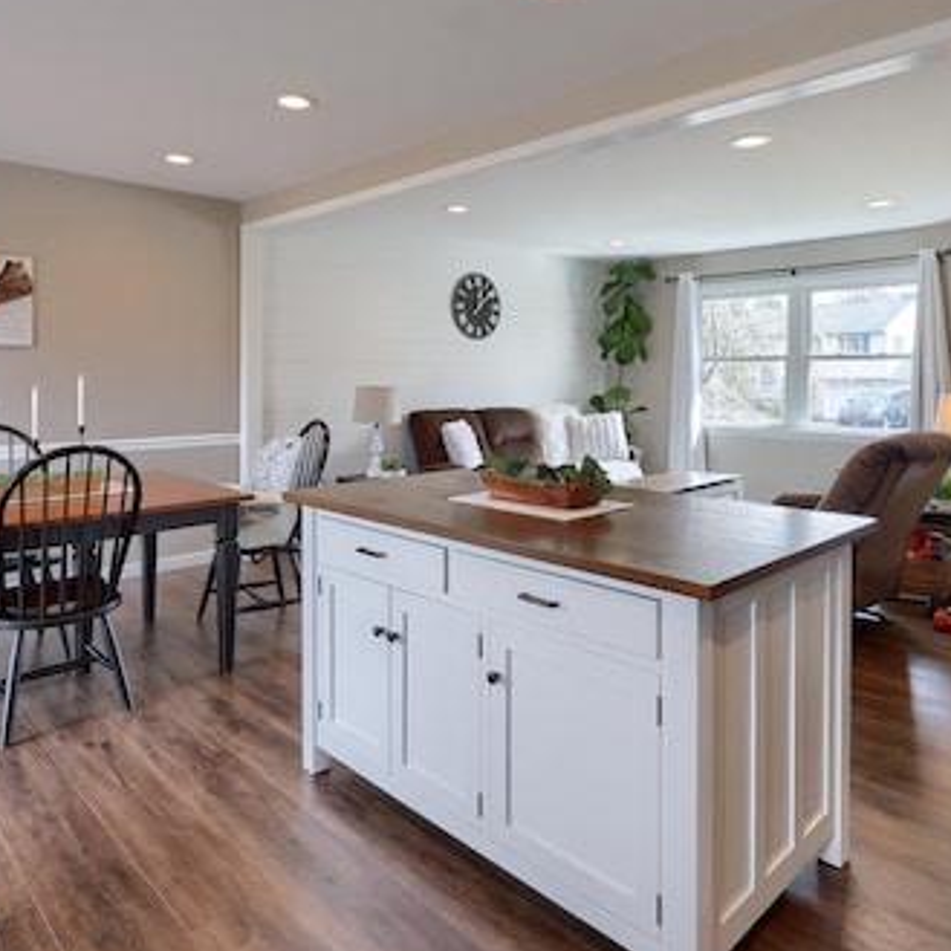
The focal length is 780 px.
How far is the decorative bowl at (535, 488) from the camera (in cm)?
224.6
